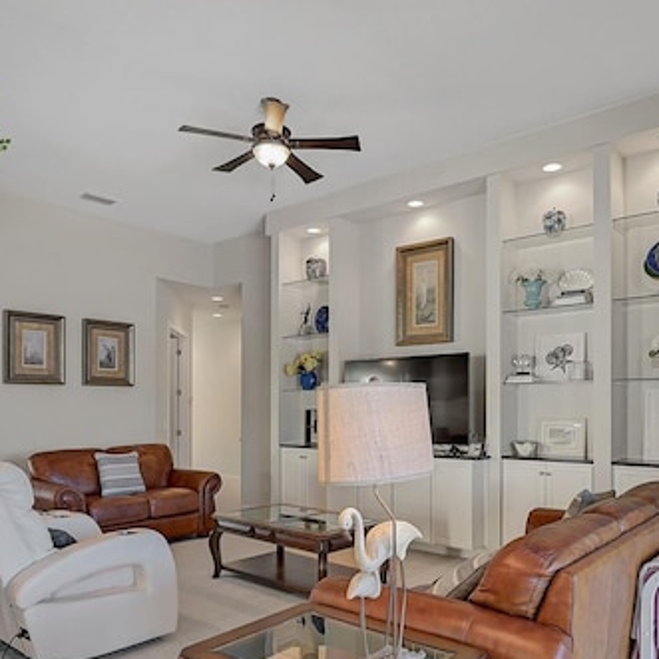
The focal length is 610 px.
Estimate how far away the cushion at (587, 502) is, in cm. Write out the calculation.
Edge pixels: (562, 516), (614, 491)
True span ≈ 27.5 cm
Span in pixels = √((614 - 562)² + (516 - 491)²) = 58 px
Distance from the camera = focal length · true span / span in pixels = 610 · 27.5 / 58 = 289.2 cm
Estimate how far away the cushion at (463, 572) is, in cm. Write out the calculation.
Edge pixels: (429, 591), (495, 553)
True span ≈ 29.3 cm
Span in pixels = √((495 - 429)² + (591 - 553)²) = 76 px
Distance from the camera = focal length · true span / span in pixels = 610 · 29.3 / 76 = 235.2 cm
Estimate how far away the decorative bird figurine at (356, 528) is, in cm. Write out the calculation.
Edge pixels: (353, 507), (364, 599)
True span ≈ 24.5 cm
Span in pixels = √((364 - 353)² + (599 - 507)²) = 93 px
Distance from the camera = focal length · true span / span in pixels = 610 · 24.5 / 93 = 160.7 cm
